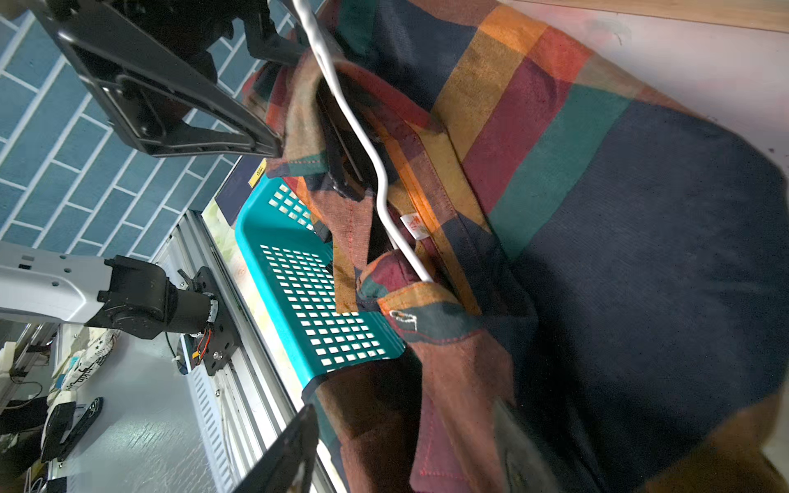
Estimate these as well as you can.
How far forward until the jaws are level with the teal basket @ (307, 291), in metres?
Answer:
0.183 metres.
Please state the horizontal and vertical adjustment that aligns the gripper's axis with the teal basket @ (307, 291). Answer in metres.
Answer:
0.098 metres to the left, 0.074 metres down.
